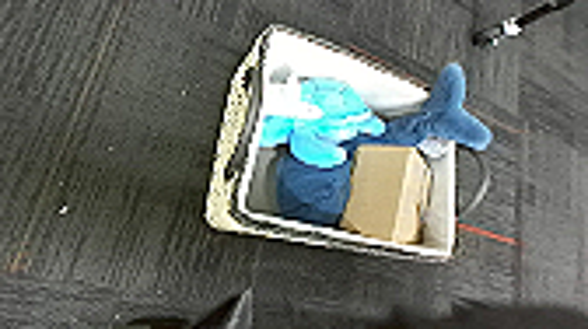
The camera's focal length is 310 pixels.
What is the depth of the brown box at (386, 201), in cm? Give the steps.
Actual size ≈ 12.6 cm
Edge pixels: (380, 236), (396, 149)
Size in pixels = √((396 − 380)² + (236 − 149)²) = 88 px
Depth = focal length × actual size ÷ size in pixels = 310 × 12.6 ÷ 88 = 44.4 cm
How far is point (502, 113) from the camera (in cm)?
91.4
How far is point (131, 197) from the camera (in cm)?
48.4
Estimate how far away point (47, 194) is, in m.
0.439
